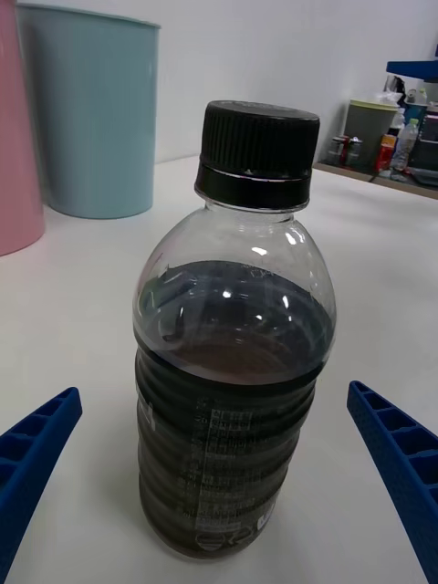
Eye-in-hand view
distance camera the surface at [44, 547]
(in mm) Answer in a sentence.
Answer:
In camera coordinates, the surface at [44, 547] has a depth of 159 millimeters.
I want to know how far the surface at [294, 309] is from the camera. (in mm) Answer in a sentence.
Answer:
The surface at [294, 309] is at a depth of 101 millimeters.
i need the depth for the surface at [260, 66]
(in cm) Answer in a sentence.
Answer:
The z-distance from the camera to the surface at [260, 66] is 89.4 centimeters.
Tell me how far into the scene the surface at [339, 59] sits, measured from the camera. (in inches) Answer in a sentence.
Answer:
The surface at [339, 59] lies at roughly 49.6 inches from the camera.
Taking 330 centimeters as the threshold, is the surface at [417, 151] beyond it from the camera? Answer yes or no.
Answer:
no
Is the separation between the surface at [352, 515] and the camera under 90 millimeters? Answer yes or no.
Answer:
no
